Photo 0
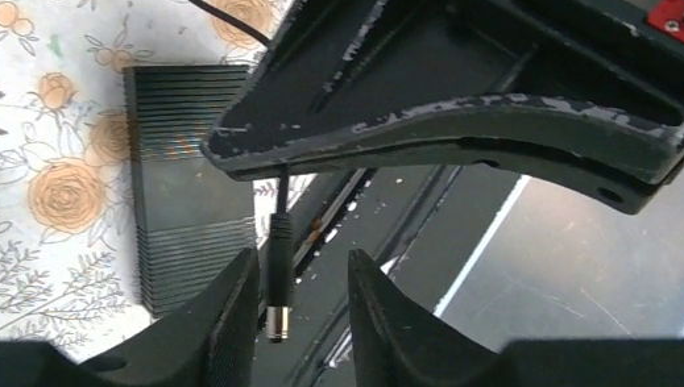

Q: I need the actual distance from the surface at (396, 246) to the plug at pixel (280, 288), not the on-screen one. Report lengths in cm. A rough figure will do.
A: 28 cm
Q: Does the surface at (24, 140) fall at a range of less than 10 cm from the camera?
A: no
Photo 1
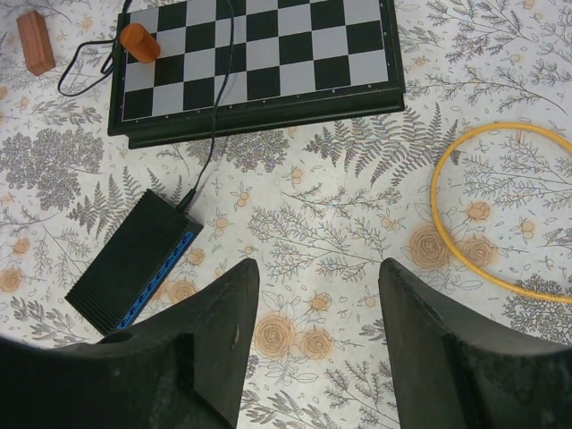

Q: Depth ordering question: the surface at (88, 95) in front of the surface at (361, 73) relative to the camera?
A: no
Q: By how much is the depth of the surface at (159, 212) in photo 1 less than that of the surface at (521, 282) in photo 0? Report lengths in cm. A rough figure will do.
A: 10 cm
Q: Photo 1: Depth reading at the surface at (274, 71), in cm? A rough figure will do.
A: 40 cm
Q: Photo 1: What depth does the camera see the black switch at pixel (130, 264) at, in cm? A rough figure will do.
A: 40 cm
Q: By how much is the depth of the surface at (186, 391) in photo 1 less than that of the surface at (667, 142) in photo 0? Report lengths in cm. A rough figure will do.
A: 4 cm
